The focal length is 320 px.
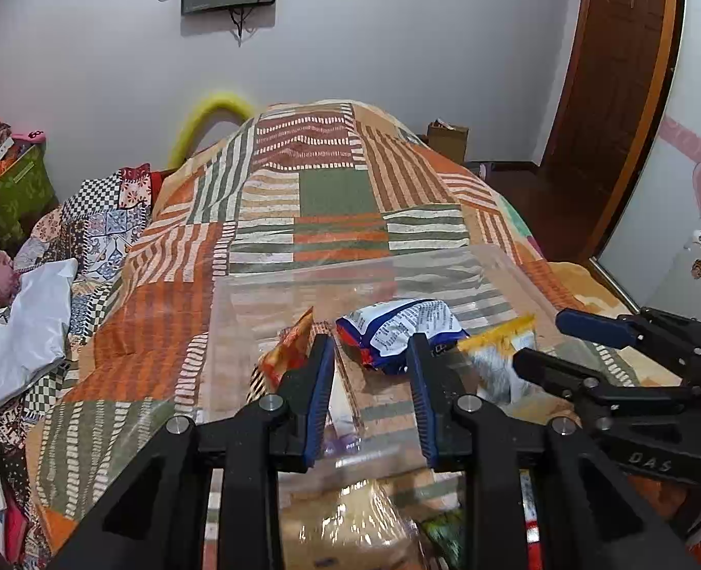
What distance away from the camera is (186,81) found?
1.043 metres

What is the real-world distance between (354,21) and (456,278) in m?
1.390

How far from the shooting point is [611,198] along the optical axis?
964 mm

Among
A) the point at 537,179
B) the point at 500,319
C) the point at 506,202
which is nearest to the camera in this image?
the point at 500,319

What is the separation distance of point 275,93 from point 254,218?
3.833 feet

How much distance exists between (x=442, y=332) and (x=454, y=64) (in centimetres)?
173.3

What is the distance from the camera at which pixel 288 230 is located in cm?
39.4

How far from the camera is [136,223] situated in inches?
27.89

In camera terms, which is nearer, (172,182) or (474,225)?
(474,225)

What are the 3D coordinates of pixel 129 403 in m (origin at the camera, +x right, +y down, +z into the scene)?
(-0.198, 0.108, 0.215)

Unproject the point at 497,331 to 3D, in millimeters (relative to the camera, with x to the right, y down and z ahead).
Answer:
(112, 37, 224)

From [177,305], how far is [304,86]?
1336mm

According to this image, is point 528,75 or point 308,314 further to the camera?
point 528,75

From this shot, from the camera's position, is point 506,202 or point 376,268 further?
point 506,202

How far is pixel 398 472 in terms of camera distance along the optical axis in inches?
7.57

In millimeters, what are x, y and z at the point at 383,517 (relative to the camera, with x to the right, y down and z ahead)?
(16, 131, 142)

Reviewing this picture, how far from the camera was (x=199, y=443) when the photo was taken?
66 mm

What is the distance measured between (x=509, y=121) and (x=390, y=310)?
6.885 ft

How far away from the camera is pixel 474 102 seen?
1555 millimetres

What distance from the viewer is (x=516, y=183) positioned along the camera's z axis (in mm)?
1908

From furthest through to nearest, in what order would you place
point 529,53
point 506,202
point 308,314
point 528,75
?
point 528,75 > point 529,53 > point 506,202 > point 308,314

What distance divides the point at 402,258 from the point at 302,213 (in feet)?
0.492

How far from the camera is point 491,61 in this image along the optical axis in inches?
53.66
